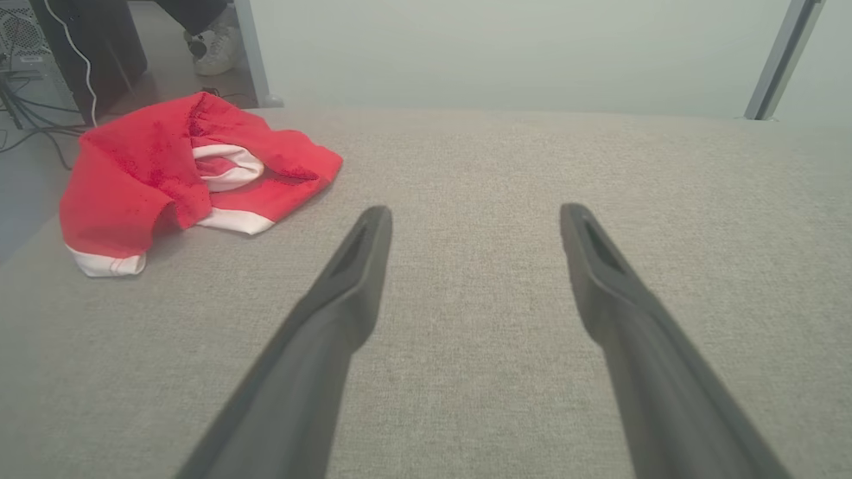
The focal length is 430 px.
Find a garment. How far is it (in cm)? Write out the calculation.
Position in the image: (185, 166)
Opposite edges: (169, 101), (211, 225)
Size in the image = √((211 − 169)² + (225 − 101)²) = 131 px
Physical size ≈ 10.4 cm
Distance = focal length × physical size ÷ size in the image = 430 × 10.4 ÷ 131 = 34.1 cm
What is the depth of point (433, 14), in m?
0.758
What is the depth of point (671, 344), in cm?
6.7
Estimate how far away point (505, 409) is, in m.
0.223
